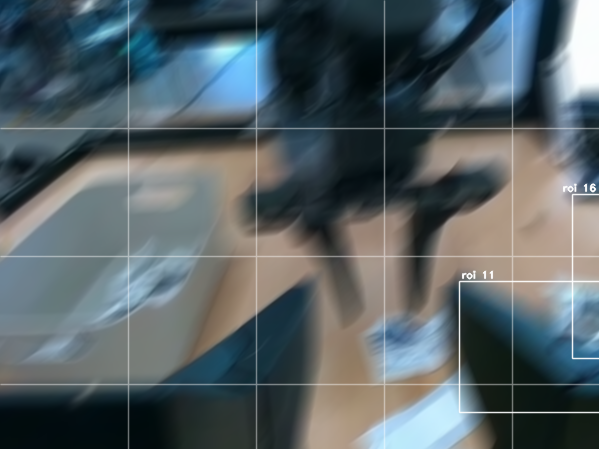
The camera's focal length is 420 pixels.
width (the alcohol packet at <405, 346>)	4.8 cm
